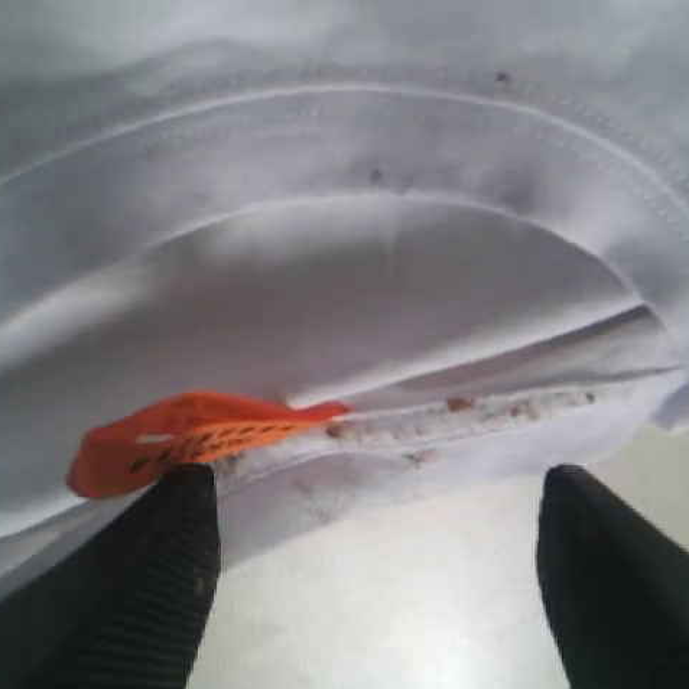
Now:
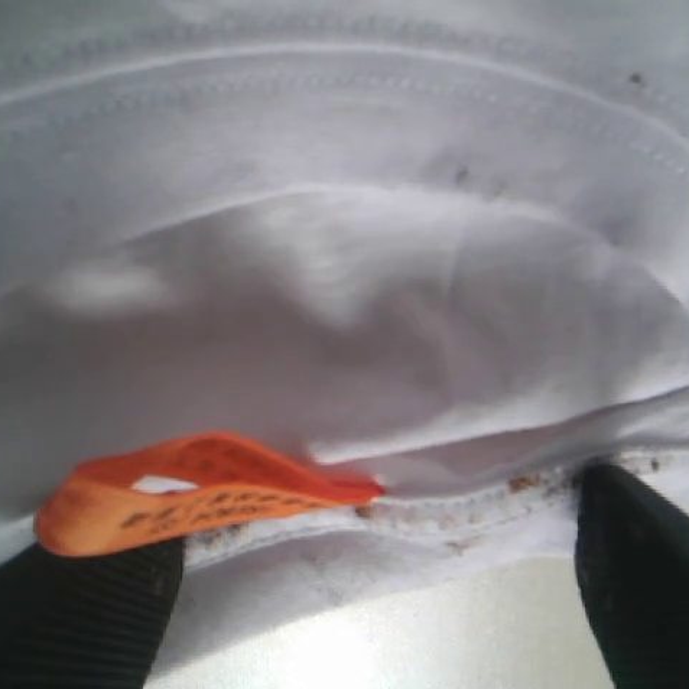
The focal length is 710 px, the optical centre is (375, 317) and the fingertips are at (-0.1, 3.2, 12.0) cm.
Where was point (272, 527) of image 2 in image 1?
[263, 459]
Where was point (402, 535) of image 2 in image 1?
[367, 449]
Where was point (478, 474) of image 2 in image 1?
[423, 393]
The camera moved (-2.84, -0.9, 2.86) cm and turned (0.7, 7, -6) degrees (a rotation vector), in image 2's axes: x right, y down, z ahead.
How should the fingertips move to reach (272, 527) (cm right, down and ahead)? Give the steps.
In image 1: (263, 459)
Lens distortion: small
Corrected for the turn = (263, 459) rotated by (-0.7, -7, 6) degrees = (156, 455)
Shift in x = 156 - 272 = -116 px
Pixels from centre = 156 - 375 = -219 px
Depth = (focal length * move right - pixels from centre * move ahead) / shift = (710 * (-2.84) - (-219) * 2.86) / (-116) = (-2016.4 - (-626.34)) / (-116) = -1390.06 / (-116) = 12.0 cm
Right of the camera = (x - centre x) * depth / focal length = (272 - 375) * 12.0 / 710 = -1.7 cm
Down from the camera = (y - centre y) * depth / focal length = (527 - 317) * 12.0 / 710 = 3.5 cm
Offset = (right, down, depth) - fingertips = (-1.7, 3.5, 12.0) - (-0.1, 3.2, 12.0) = (-1.6, 0.3, 0.0) cm
Between the fingers? yes
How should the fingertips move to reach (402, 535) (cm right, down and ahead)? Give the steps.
In image 1: (367, 449)
Lens distortion: small
Corrected for the turn = (367, 449) rotated by (-0.7, -7, 6) degrees = (265, 453)
Shift in x = 265 - 402 = -137 px
Pixels from centre = 265 - 375 = -110 px
Depth = (focal length * move right - pixels from centre * move ahead) / shift = (710 * (-2.84) - (-110) * 2.86) / (-137) = (-2016.4 - (-314.6)) / (-137) = -1701.8 / (-137) = 12.4 cm
Right of the camera = (x - centre x) * depth / focal length = (402 - 375) * 12.4 / 710 = 0.5 cm
Down from the camera = (y - centre y) * depth / focal length = (535 - 317) * 12.4 / 710 = 3.8 cm
Offset = (right, down, depth) - fingertips = (0.5, 3.8, 12.4) - (-0.1, 3.2, 12.0) = (0.6, 0.6, 0.4) cm
Between the fingers? yes
